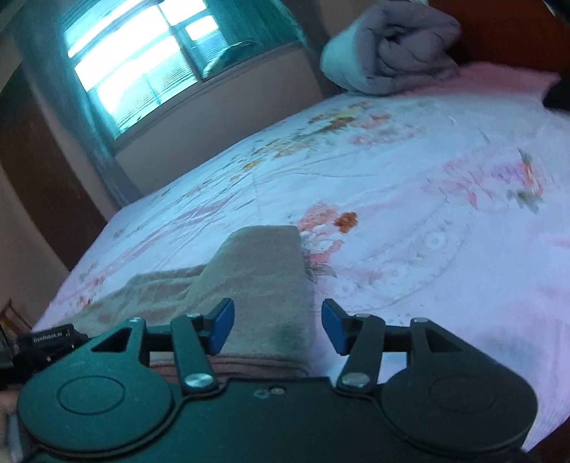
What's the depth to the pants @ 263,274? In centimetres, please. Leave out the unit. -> 20.3
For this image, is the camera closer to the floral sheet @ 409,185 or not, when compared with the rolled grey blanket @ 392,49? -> Yes
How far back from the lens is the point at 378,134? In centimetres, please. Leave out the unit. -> 46.8
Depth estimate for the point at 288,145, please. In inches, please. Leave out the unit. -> 26.9
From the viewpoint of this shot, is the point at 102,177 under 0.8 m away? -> No
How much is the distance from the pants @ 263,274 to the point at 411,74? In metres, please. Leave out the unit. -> 0.852
